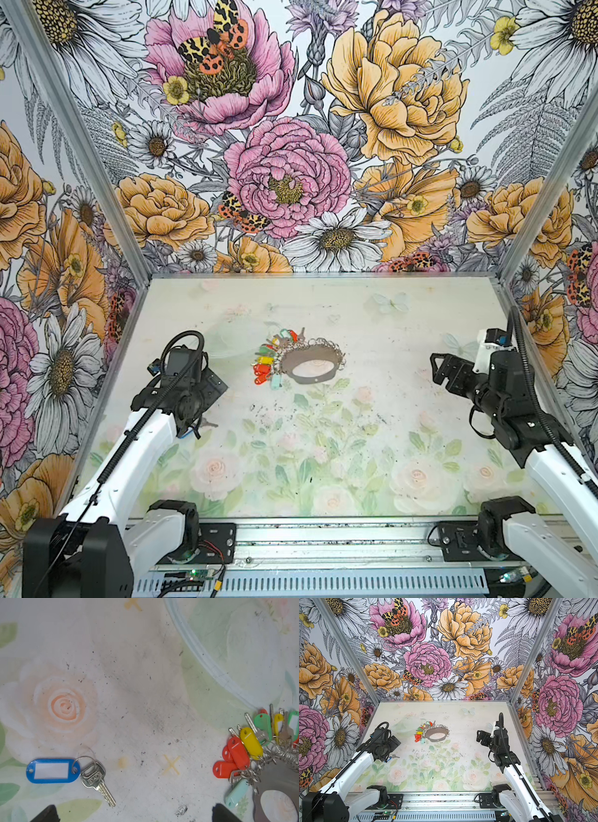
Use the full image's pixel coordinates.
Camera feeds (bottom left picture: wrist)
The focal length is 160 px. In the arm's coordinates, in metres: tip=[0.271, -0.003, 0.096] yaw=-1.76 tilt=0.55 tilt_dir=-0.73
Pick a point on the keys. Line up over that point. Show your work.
Keys: pixel (248, 745)
Where the gripper would land: (111, 773)
Gap right in the picture ≈ 0.199 m
Gap up in the picture ≈ 0.021 m
Picture right, in the arm's axes = (cos(yaw), sin(yaw)) = (cos(-1.76), sin(-1.76)) = (-0.188, -0.982)
Picture up, in the arm's axes = (-sin(yaw), cos(yaw)) = (0.982, -0.188)
Move = gap right × picture right + gap up × picture up = 0.199 × (-0.188, -0.982) + 0.021 × (0.982, -0.188) = (-0.017, -0.199) m
Goal = tip + move = (0.271, -0.003) + (-0.017, -0.199) = (0.254, -0.202) m
Distance to move = √((-0.017)² + (-0.199)²) = 0.200 m
Lined up before the move (within 0.02 m)? 0.200 ≥ 0.02, so no
